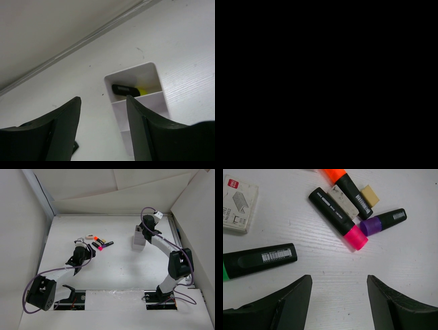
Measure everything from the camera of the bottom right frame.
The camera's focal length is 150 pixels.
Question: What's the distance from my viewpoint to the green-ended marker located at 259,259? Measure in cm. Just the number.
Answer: 16.5

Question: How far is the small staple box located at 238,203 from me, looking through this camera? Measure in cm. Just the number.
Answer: 15.9

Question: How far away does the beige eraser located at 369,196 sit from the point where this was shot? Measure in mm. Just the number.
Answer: 244

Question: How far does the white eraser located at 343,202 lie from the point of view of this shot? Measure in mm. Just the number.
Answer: 222

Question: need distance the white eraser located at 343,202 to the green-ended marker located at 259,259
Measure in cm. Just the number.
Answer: 13.8

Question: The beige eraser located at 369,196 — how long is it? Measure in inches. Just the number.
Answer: 1.3

